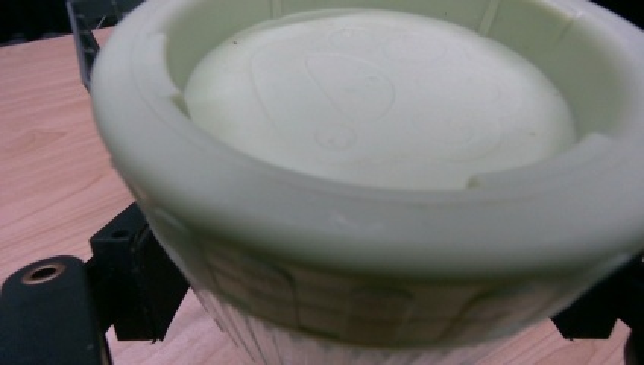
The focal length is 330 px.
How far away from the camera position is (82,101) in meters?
0.28

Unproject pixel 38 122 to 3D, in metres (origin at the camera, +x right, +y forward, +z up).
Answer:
(-0.227, 0.262, 0.048)

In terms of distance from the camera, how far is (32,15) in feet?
5.40

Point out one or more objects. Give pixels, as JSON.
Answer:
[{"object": "cup", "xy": [380, 152]}]

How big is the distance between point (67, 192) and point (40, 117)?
100 mm

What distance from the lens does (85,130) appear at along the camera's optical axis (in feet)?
0.84

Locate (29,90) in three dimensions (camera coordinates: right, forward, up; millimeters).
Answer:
(-260, 291, 82)

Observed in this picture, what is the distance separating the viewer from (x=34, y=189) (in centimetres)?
21.6

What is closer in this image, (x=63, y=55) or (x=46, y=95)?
(x=46, y=95)

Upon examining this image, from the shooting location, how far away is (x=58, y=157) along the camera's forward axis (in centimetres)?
23.7

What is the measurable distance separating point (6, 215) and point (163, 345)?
0.462 ft

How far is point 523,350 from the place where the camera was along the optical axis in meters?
0.16

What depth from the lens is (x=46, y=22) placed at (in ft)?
5.50

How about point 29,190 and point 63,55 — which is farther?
point 63,55

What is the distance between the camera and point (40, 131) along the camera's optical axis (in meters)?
0.26

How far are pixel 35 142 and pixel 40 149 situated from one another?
1.2 centimetres
